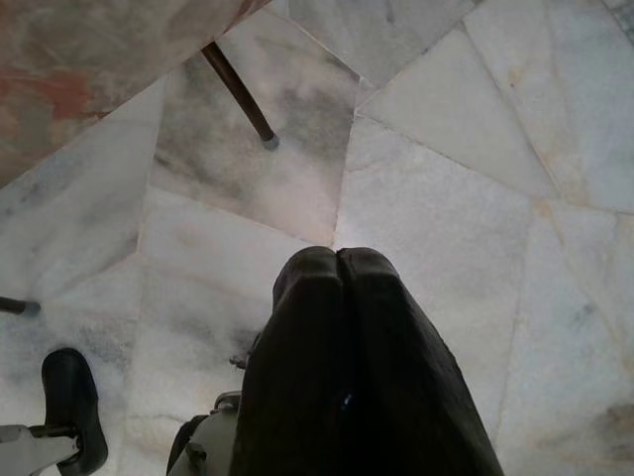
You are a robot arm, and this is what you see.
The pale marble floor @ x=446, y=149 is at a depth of 66.5 cm.
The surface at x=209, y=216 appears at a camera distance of 64.1 cm.
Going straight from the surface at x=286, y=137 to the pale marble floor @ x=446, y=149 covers 26.5 cm.
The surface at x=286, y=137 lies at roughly 65.1 cm from the camera.
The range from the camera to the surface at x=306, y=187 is 64.9 cm.
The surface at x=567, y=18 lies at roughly 68.6 cm from the camera.
